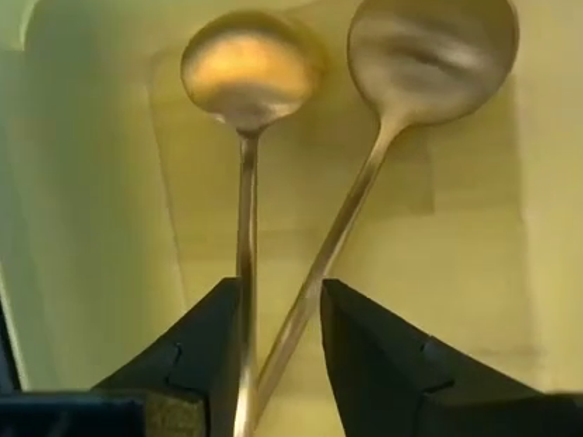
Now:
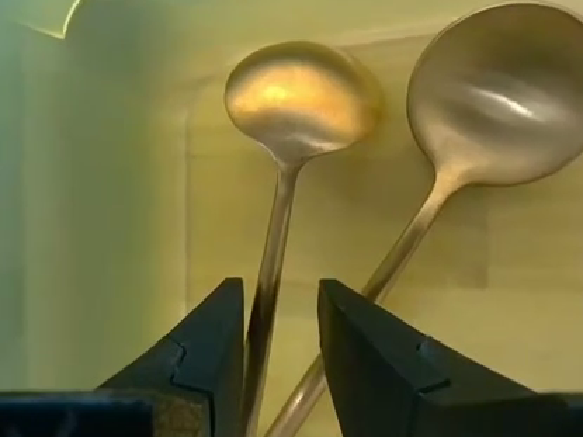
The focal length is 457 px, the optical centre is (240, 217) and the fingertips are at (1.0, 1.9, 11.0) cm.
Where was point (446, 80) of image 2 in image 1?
[378, 37]
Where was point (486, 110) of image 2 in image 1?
[417, 60]
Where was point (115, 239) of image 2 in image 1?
[105, 219]
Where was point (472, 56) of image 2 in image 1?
[399, 15]
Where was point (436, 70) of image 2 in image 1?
[368, 29]
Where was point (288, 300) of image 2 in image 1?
[265, 247]
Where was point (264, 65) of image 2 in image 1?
[213, 41]
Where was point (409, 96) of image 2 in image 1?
[348, 51]
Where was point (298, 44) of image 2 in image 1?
[241, 15]
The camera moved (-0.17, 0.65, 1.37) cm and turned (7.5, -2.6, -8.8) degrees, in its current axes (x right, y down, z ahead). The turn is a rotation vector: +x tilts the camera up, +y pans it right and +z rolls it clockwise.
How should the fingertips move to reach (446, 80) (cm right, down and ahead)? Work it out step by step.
Match in image 1: (378, 37)
Lens distortion: small
Corrected for the turn = (378, 37) rotated by (-7.5, 2.6, 8.8) degrees = (416, 124)
Shift in y = 124 − 80 = 44 px
Pixels from centre = 124 − 217 = -93 px
Depth = (focal length × move down − pixels from centre × move ahead) ÷ shift = (457 × 0.65 − (-93) × 1.37) ÷ 44 = (297.05 − (-127.41)) ÷ 44 = 424.46 ÷ 44 = 9.6 cm
Right of the camera = (x − centre x) × depth ÷ focal length = (446 − 240) × 9.6 ÷ 457 = 4.3 cm
Down from the camera = (y − centre y) × depth ÷ focal length = (80 − 217) × 9.6 ÷ 457 = -2.9 cm
From the fingertips = (right, down, depth) − fingertips = (4.3, -2.9, 9.6) − (1.0, 1.9, 11.0) = (3.3, -4.8, -1.4) cm
If I closed now, would that point be between the fingertips? no
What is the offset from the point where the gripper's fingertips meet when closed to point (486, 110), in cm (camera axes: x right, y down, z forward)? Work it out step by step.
Match in image 1: (417, 60)
Lens distortion: small
Corrected for the turn = (417, 60) rotated by (-7.5, 2.6, 8.8) degrees = (452, 151)
Shift in y = 151 − 110 = 41 px
Pixels from centre = 151 − 217 = -66 px
Depth = (focal length × move down − pixels from centre × move ahead) ÷ shift = (457 × 0.65 − (-66) × 1.37) ÷ 41 = (297.05 − (-90.42)) ÷ 41 = 387.47 ÷ 41 = 9.5 cm
Right of the camera = (x − centre x) × depth ÷ focal length = (486 − 240) × 9.5 ÷ 457 = 5.1 cm
Down from the camera = (y − centre y) × depth ÷ focal length = (110 − 217) × 9.5 ÷ 457 = -2.2 cm
From the fingertips = (right, down, depth) − fingertips = (5.1, -2.2, 9.5) − (1.0, 1.9, 11.0) = (4.1, -4.1, -1.5) cm
If I closed now, would that point be between the fingertips? no
